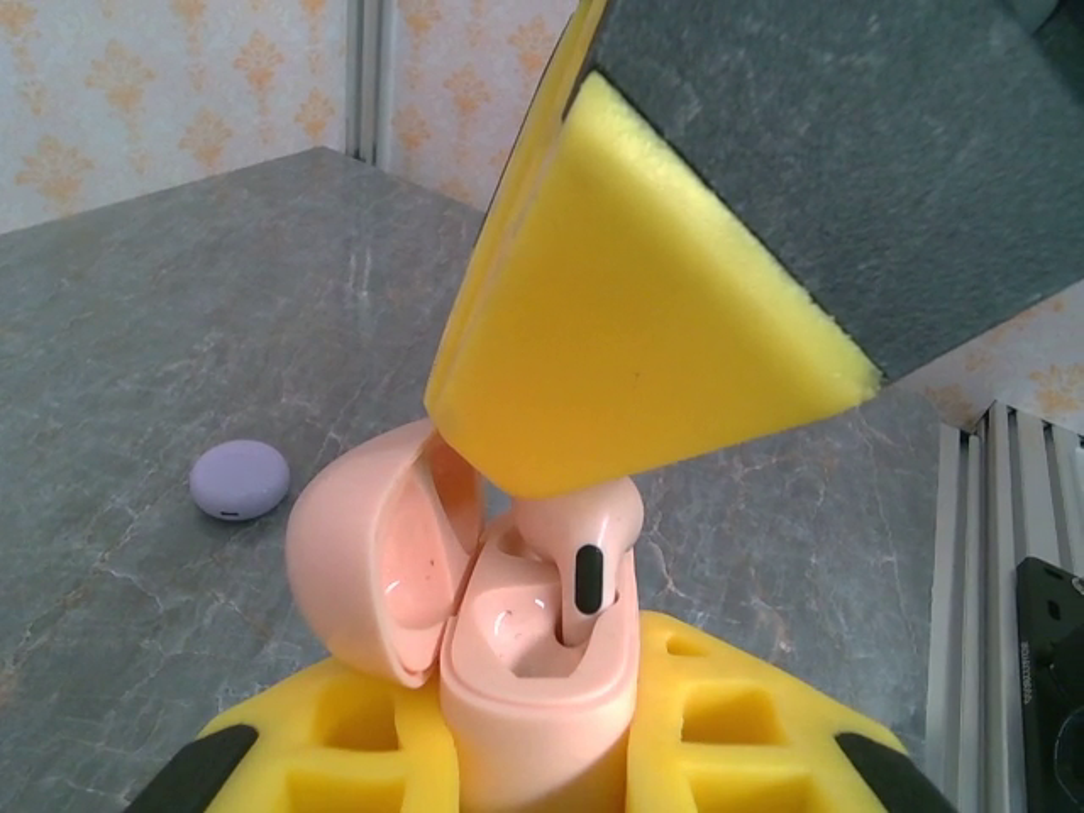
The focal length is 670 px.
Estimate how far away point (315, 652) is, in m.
0.303
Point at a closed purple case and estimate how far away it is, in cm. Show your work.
Location: (239, 481)
Endpoints: (188, 481), (288, 481)
Size in pixels = 288 - 188 = 100 px
Physical size: about 5.0 cm
Depth = focal length * physical size / size in pixels = 670 * 5.0 / 100 = 33.5 cm
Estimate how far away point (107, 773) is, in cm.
25.1
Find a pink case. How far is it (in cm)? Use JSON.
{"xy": [525, 718], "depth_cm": 6.3}
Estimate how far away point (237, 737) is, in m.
0.063
